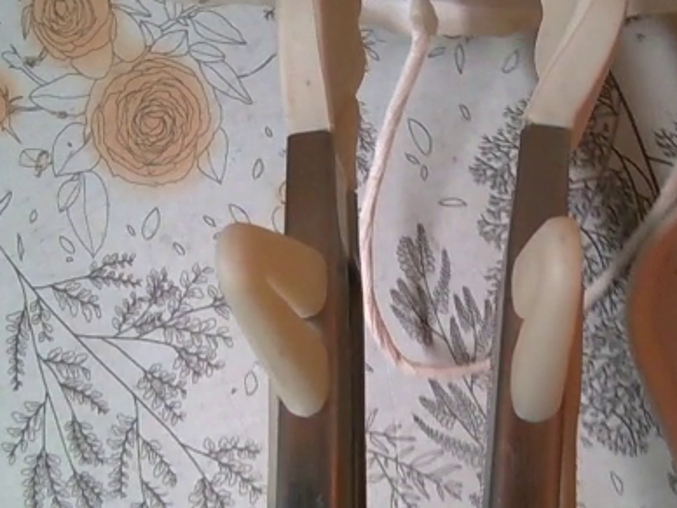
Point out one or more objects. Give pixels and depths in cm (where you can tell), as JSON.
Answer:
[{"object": "thin cord handle", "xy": [374, 304]}, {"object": "flowered tablecloth", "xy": [68, 336], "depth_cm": 21.7}]

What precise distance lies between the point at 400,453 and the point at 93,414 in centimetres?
9.7

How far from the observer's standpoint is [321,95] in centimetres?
9.0

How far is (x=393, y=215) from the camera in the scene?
0.196 metres

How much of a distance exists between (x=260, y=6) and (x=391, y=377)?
114 mm

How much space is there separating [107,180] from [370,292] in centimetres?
8.8

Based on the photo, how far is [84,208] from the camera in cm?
21.7

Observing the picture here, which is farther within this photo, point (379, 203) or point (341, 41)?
point (379, 203)

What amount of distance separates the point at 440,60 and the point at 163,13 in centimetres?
8.4

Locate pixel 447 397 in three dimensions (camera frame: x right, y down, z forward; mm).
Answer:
(31, 41, 190)

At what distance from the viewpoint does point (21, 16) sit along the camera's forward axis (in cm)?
22.3

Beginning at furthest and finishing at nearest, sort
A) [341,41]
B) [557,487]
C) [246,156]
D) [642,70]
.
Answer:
[246,156], [642,70], [341,41], [557,487]

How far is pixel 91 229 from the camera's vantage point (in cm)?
21.6

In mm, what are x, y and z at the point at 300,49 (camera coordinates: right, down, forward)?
(-5, -26, 92)

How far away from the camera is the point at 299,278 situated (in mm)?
72

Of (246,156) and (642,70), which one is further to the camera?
(246,156)

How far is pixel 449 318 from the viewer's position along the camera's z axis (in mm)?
191

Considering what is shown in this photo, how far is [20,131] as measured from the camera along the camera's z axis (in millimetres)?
222
